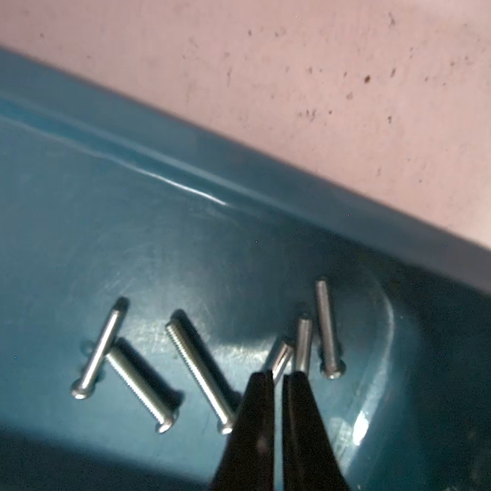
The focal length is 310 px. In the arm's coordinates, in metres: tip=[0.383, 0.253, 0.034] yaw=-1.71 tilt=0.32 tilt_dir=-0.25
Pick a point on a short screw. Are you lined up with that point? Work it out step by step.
Short screw: pixel (282, 355)
Where the gripper would land: (289, 354)
Error right in the image ≈ -0.003 m
Error up in the image ≈ 0.000 m
Image right, in the arm's axes = (cos(yaw), sin(yaw)) = (cos(-1.71), sin(-1.71)) = (-0.139, -0.990)
Image up, in the arm's axes = (-sin(yaw), cos(yaw)) = (0.990, -0.139)
Move = error right * image right + error up * image up = -0.003 * (-0.139, -0.990) + 0.000 * (0.990, -0.139) = (0.000, 0.003) m
Goal = tip + move = (0.383, 0.253) + (0.000, 0.003) = (0.383, 0.256) m
Distance to move = sqrt(0.000^2 + 0.003^2) = 0.003 m
Lined up (within 0.02 m)? 0.003 < 0.02, so yes
